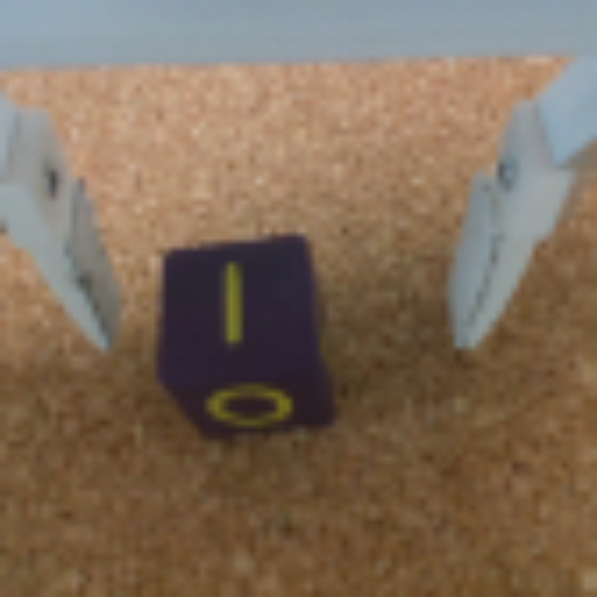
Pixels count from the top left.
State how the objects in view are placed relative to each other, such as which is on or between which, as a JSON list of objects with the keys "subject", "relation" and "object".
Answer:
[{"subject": "dark purple block", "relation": "on", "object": "speckled brown surface"}, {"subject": "dark purple block", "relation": "between", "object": "gripper jaws"}]
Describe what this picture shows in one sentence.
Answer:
A dark purple block with yellow markings sits on a speckled brown surface between the two open jaws of a gripper.
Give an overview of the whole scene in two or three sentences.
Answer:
The view looks down at a speckled brown, cork-like surface with a single dark purple block on it, marked with a yellow line on one face and a yellow ring on another. Pale grey gripper jaws reach in from the left and right sides, and a pale grey-blue band runs across the top of the picture. The jaws are open and are not holding the block.
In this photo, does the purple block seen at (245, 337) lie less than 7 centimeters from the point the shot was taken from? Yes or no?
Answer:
no
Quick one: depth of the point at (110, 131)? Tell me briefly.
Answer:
Roughly 24.7 centimeters from the viewpoint.
